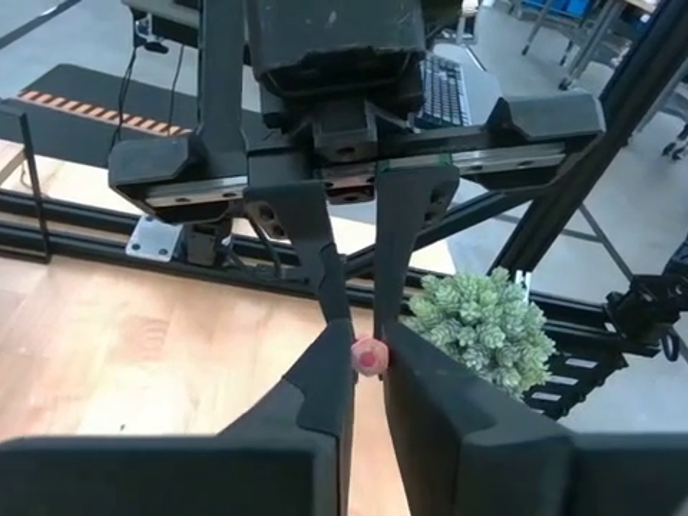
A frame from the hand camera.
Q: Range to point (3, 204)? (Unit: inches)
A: 20.4 inches.
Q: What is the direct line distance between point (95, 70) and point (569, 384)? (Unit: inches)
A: 111.4 inches.
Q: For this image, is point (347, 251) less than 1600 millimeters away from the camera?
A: Yes.
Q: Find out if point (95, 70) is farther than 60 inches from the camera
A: Yes.
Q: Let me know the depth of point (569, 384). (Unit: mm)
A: 689 millimeters.
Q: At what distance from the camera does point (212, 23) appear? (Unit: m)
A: 0.432 meters.
